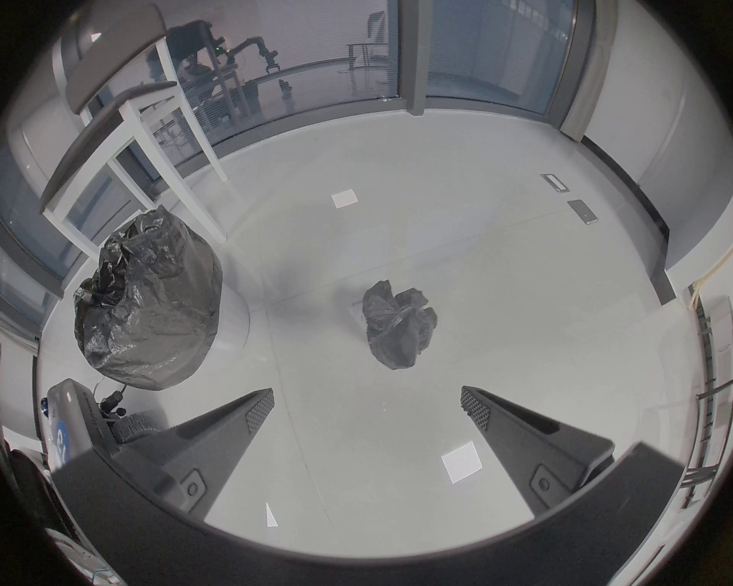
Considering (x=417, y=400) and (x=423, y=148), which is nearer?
(x=417, y=400)

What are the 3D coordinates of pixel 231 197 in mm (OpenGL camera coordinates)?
(-455, 326, -550)

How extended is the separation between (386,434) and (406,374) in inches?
3.92

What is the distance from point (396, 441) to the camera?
0.821 feet

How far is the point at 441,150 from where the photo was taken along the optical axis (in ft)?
1.838

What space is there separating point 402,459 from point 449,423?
90mm

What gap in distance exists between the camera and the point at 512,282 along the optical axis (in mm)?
358

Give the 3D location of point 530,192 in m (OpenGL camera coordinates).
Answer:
(0.516, 0.315, -0.456)

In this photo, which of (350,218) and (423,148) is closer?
(350,218)

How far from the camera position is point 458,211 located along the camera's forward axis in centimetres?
43.6

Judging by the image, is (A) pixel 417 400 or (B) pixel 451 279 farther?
(B) pixel 451 279

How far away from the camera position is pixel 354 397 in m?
0.285

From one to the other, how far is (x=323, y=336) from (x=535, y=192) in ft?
2.420

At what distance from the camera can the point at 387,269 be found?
0.381 m

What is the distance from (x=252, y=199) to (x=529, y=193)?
2.823ft

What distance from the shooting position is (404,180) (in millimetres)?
491

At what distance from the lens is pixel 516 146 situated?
1.929 feet

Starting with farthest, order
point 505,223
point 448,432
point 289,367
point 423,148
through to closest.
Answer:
1. point 423,148
2. point 505,223
3. point 289,367
4. point 448,432

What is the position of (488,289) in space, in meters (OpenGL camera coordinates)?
(0.246, 0.008, -0.354)

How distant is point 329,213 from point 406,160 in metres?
0.321

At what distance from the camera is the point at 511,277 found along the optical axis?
1.187ft

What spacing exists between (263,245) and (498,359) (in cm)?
54.9

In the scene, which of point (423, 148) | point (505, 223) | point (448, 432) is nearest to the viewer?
point (448, 432)
